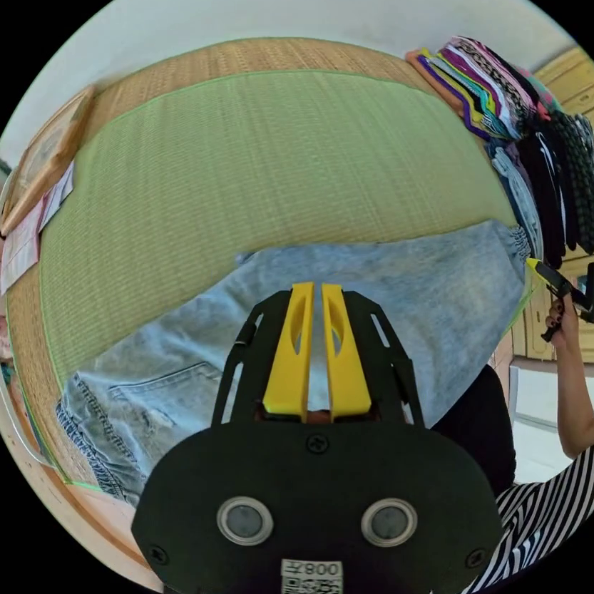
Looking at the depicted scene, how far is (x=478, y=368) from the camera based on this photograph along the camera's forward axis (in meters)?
0.316

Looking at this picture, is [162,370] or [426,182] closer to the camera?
[162,370]

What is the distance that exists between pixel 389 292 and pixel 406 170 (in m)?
0.299

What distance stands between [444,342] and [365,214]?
292 millimetres

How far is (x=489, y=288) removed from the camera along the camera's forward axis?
0.360 meters

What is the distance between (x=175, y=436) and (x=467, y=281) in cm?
64.4

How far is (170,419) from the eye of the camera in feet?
0.819

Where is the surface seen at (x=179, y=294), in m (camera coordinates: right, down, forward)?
(-0.185, -0.003, 0.289)

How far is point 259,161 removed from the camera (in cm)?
31.8

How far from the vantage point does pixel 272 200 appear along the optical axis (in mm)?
317

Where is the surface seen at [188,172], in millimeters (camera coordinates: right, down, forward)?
(-204, -222, 299)

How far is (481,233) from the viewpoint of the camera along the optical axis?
35.8 cm

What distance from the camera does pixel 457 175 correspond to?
15.19 inches

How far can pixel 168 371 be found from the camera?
10.04 inches

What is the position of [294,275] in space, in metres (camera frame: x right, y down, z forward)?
(-0.003, -0.031, 0.292)

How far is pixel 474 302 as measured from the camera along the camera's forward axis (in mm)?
345

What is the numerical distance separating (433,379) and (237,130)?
0.616m

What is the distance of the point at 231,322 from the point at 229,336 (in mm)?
19

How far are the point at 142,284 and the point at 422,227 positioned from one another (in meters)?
0.538

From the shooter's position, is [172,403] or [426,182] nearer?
[172,403]
